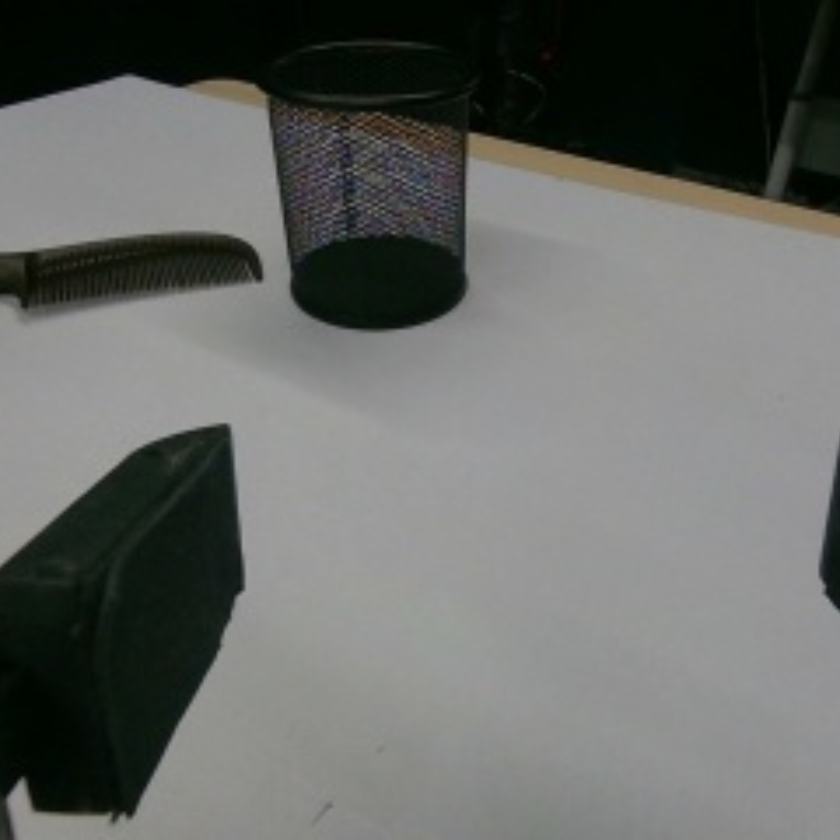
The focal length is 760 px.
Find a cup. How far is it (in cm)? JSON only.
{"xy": [369, 96], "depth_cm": 29.8}
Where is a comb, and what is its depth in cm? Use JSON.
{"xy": [159, 264], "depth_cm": 36.5}
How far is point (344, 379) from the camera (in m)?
0.304
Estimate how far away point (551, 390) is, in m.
0.301
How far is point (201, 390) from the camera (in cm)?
29.6
